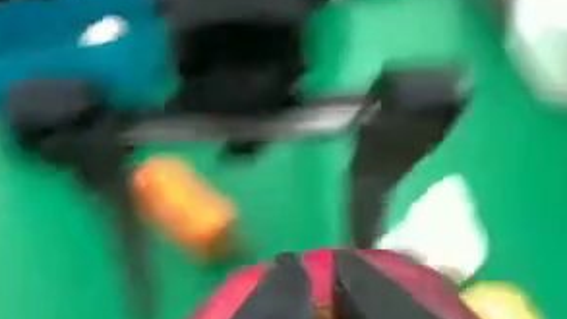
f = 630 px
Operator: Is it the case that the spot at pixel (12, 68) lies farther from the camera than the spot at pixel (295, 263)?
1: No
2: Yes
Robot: 2
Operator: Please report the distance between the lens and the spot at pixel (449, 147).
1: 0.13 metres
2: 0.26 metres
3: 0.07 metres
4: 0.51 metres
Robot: 4
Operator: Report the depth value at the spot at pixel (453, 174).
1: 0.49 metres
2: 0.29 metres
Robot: 1
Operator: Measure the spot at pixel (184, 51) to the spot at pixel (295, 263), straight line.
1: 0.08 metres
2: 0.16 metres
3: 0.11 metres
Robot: 2
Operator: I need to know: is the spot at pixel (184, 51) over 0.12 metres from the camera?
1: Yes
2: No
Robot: 1
